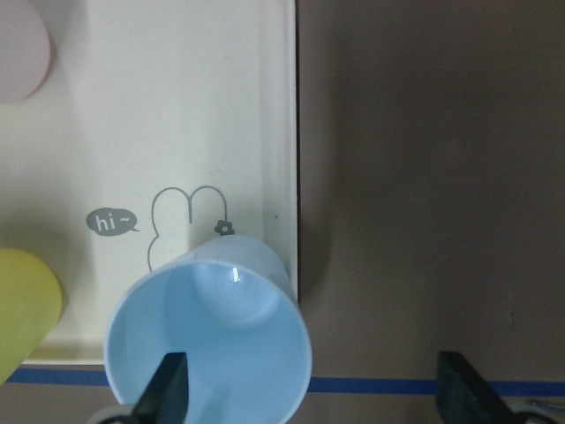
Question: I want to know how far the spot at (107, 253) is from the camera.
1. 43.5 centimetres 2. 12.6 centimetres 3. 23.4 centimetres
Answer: 3.

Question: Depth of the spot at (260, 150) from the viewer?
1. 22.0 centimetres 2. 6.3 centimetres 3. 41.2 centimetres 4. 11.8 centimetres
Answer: 1.

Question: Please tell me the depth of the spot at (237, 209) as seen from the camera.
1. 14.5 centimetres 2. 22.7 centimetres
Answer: 2.

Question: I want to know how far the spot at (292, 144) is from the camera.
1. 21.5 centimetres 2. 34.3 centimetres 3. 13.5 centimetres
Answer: 1.

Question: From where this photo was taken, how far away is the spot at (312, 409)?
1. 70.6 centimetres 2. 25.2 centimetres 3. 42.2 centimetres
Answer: 2.

